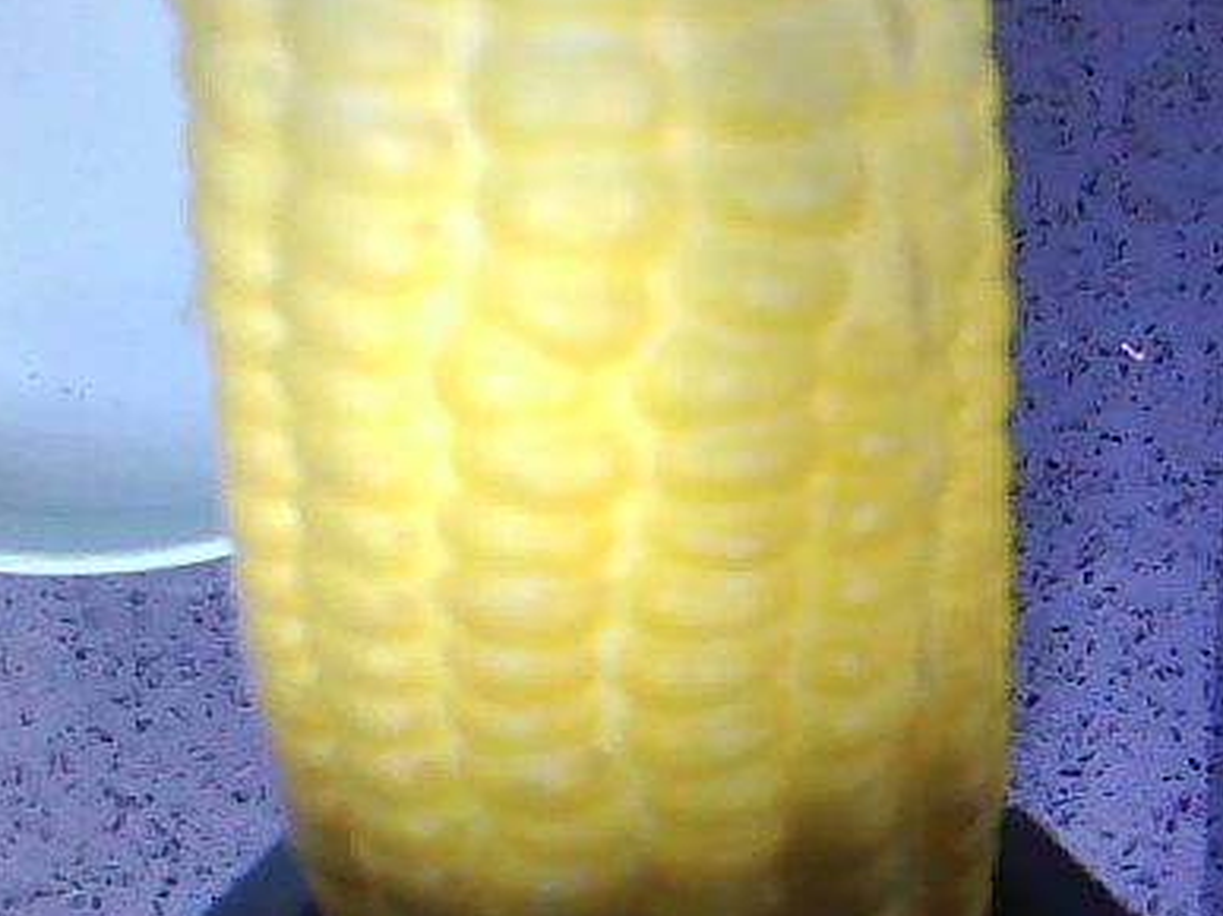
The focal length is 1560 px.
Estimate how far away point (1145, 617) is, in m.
0.24
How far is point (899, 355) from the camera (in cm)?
7.5
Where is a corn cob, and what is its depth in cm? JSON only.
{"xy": [602, 175], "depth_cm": 6.8}
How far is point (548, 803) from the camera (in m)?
0.08
